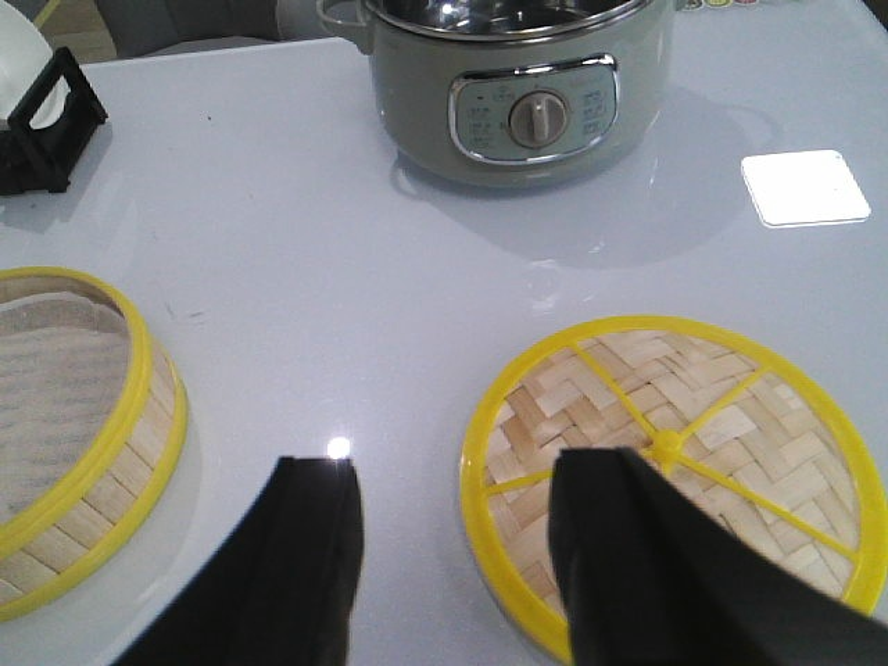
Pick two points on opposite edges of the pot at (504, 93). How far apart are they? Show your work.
Physical size ≈ 22.1 cm
Edge pixels: (375, 92), (661, 92)
Size in the image = 661 − 375 = 286 px
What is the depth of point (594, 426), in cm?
37.9
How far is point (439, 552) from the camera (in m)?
0.38
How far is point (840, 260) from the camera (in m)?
0.48
